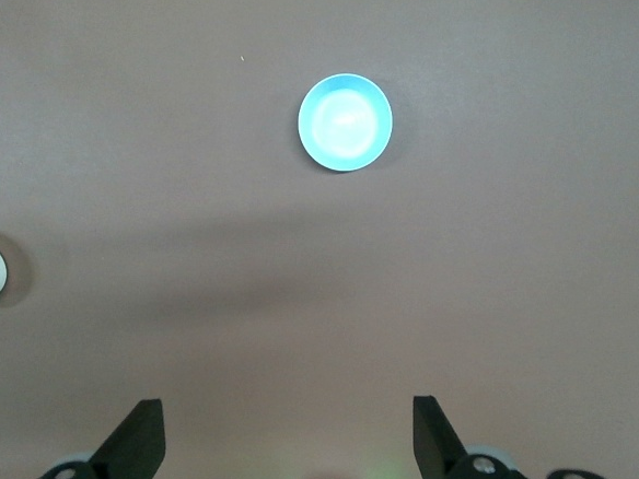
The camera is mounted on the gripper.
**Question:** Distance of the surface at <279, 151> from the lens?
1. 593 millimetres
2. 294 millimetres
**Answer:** 1.

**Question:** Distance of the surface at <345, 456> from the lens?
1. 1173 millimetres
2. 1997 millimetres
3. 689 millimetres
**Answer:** 3.

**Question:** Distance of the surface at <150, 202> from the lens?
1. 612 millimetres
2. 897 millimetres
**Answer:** 1.

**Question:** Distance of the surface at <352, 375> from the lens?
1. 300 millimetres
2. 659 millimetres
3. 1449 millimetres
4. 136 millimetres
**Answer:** 2.

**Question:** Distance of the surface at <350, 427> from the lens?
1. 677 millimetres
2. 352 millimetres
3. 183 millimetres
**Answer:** 1.

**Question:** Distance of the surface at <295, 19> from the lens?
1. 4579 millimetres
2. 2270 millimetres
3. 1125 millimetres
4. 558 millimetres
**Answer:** 4.

